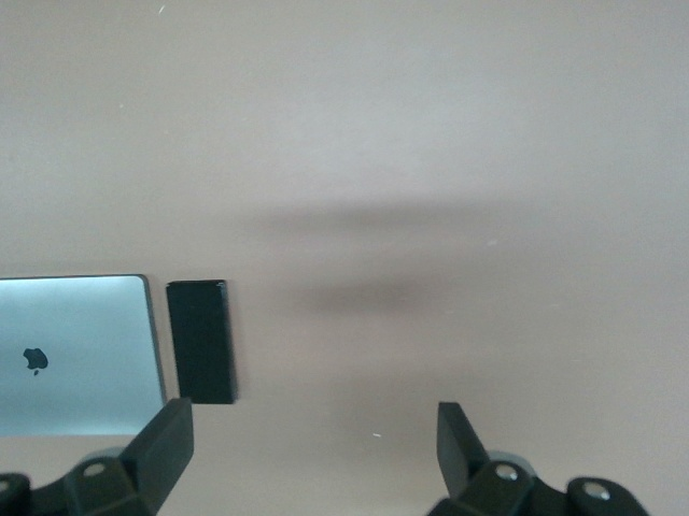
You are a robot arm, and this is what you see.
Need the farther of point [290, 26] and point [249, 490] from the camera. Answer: point [249, 490]
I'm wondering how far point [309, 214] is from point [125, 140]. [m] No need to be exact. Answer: 0.22 metres
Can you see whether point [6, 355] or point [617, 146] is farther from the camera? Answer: point [6, 355]
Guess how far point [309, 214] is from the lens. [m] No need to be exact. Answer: 0.47 metres
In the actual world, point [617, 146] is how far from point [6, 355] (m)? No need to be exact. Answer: 0.77 metres
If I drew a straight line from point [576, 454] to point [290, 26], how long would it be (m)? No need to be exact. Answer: 0.60 metres
